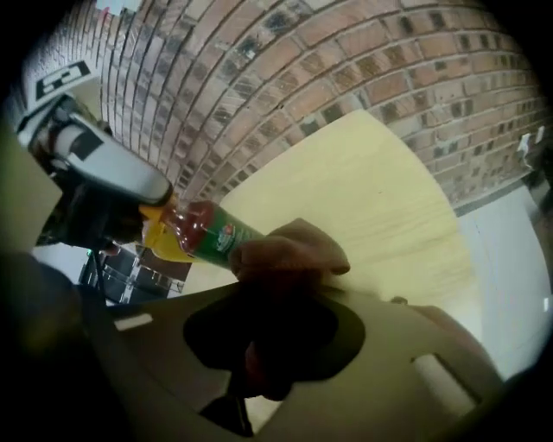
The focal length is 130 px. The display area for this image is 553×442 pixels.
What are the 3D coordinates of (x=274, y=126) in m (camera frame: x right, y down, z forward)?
(-0.007, -0.238, 0.308)

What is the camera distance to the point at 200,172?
0.48 m

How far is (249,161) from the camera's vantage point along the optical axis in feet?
1.36

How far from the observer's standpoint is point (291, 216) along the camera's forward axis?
0.19 meters

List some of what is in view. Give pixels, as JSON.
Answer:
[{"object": "cloth", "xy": [289, 255]}]

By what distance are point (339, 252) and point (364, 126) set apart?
0.23 meters

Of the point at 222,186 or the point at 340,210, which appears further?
the point at 222,186

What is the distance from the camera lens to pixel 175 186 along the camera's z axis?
22.98 inches

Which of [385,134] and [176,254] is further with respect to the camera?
[385,134]

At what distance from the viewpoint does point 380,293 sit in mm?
75

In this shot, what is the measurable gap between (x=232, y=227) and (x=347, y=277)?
0.11 meters

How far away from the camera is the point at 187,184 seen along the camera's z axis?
0.55 metres

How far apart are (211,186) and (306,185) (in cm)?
48.9

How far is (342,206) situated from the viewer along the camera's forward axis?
0.459ft

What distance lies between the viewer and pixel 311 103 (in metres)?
0.24

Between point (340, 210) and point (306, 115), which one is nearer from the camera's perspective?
point (340, 210)

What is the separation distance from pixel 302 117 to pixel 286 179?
0.18 meters

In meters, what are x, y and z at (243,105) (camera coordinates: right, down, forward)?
(-0.085, -0.280, 0.269)
